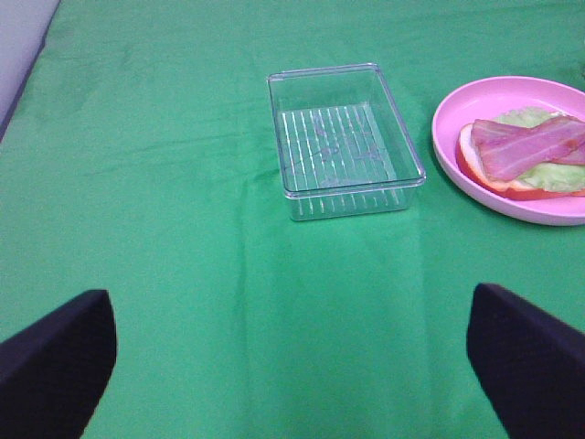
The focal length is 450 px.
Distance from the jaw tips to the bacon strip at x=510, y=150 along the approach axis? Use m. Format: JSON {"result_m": 0.343}
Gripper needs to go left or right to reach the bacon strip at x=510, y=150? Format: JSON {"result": "right"}
